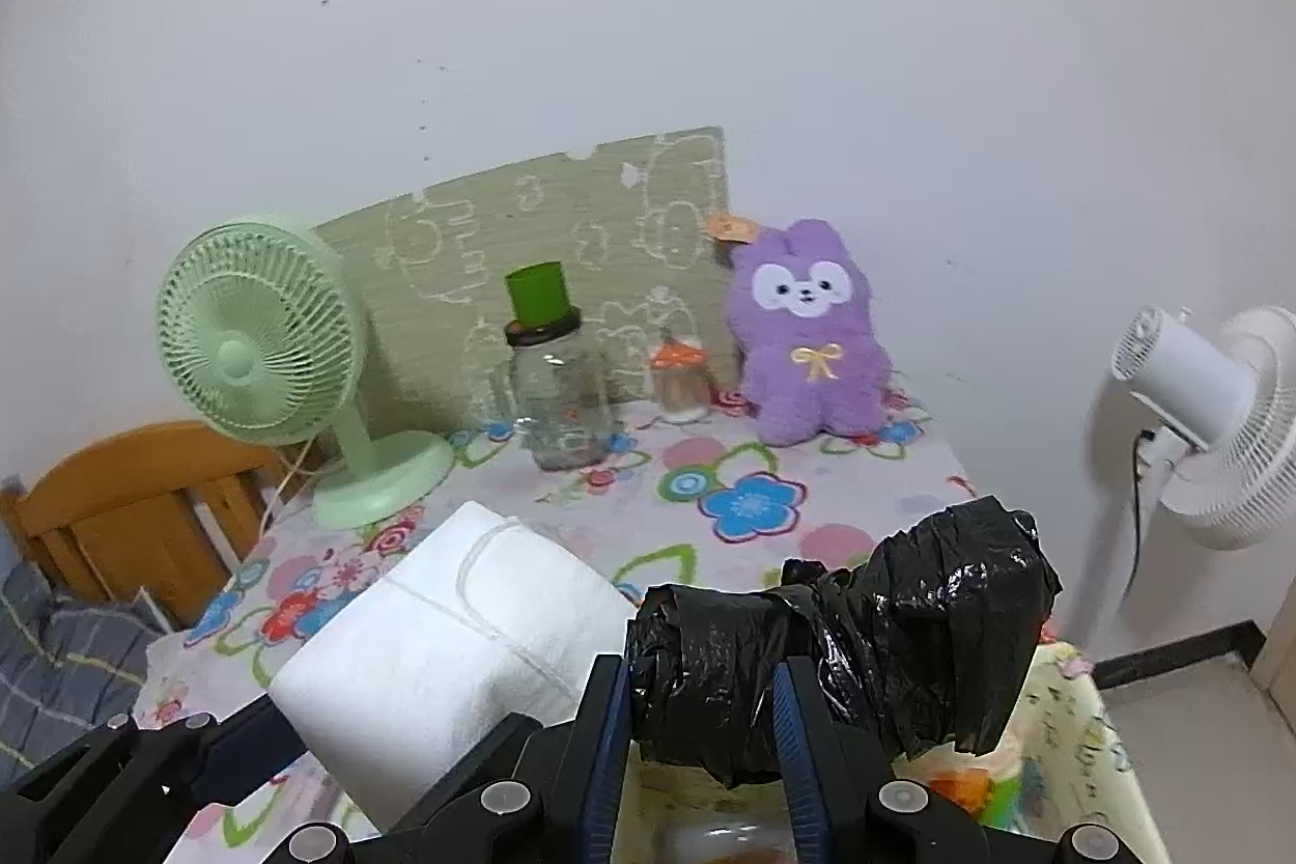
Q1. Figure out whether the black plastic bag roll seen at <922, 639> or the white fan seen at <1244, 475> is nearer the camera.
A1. black plastic bag roll

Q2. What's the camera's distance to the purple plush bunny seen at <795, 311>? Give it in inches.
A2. 21.1

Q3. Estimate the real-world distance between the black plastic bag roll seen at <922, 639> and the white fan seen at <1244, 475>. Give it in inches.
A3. 23.8

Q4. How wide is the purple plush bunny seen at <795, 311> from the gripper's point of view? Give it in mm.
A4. 120

